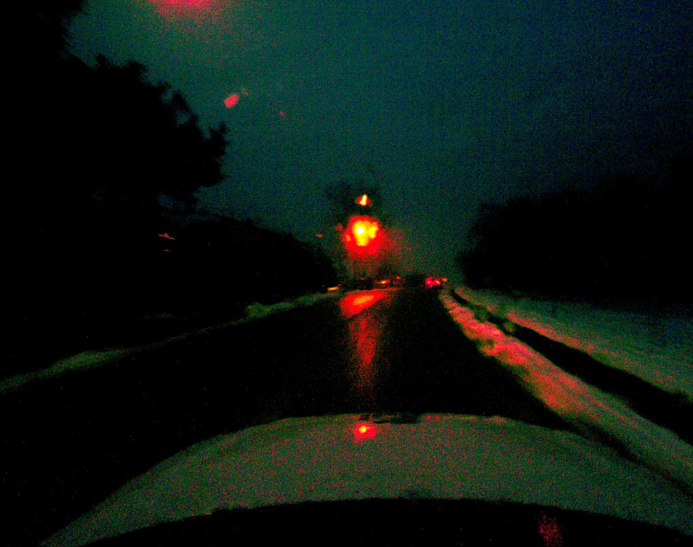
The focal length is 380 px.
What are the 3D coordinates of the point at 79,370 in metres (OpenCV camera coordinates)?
(-4.16, 1.54, 6.56)

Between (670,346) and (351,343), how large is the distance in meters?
5.78

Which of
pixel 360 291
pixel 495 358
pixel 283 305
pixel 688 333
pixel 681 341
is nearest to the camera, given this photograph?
pixel 495 358

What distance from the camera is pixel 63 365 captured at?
6587mm

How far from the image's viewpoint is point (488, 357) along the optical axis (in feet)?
21.3

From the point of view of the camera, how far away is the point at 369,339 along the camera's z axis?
8646 mm

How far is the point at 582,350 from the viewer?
6.10 metres

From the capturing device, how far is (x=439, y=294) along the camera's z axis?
24.2 metres

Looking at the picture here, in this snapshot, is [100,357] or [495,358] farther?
[100,357]

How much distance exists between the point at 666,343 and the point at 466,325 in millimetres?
4443

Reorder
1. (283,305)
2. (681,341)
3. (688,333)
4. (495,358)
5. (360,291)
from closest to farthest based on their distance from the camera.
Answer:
(495,358), (681,341), (688,333), (283,305), (360,291)

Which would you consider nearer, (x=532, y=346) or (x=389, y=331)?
(x=532, y=346)

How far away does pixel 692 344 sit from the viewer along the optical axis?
6044 mm

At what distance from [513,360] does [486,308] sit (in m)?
9.07

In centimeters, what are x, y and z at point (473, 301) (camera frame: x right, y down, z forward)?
(626, 137, 1766)

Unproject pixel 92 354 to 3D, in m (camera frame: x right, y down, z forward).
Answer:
(-4.28, 1.39, 7.09)

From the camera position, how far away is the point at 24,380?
5.80 metres

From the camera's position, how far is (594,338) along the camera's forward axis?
6.49 m

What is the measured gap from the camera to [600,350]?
5.82m

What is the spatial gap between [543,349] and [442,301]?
12.7 m

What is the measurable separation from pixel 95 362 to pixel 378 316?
8.34 metres

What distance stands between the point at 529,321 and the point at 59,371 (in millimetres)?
9588

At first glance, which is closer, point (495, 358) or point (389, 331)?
point (495, 358)
